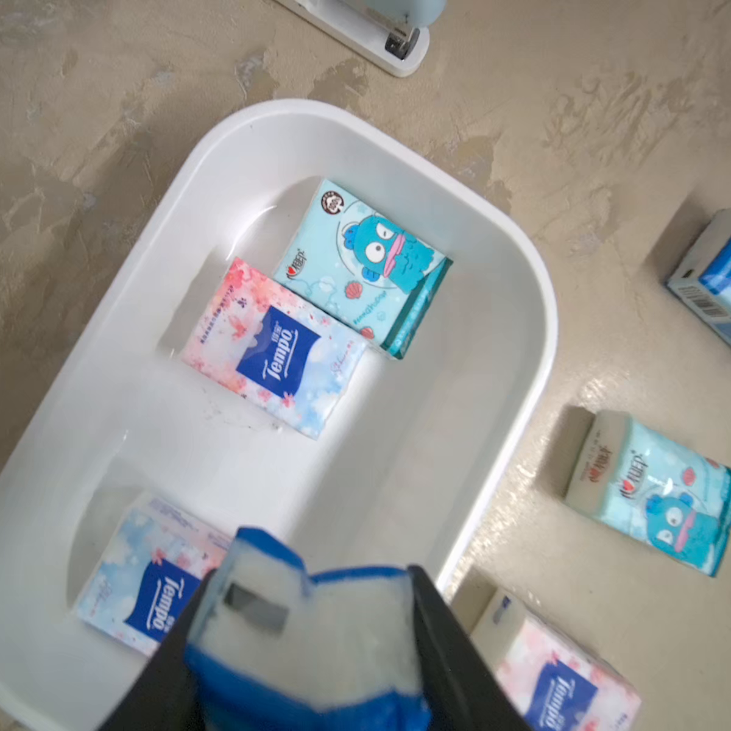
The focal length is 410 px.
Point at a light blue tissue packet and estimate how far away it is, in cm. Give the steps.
Pixel: (642, 485)
Edges: (634, 538), (680, 444)
Size in pixels = √((680 - 634)² + (538 - 444)²) = 105 px
Actual size ≈ 5.1 cm
Depth = focal length · actual size / size in pixels = 410 · 5.1 / 105 = 19.9 cm
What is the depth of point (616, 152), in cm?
24.0
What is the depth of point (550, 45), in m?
0.237
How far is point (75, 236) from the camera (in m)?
0.210
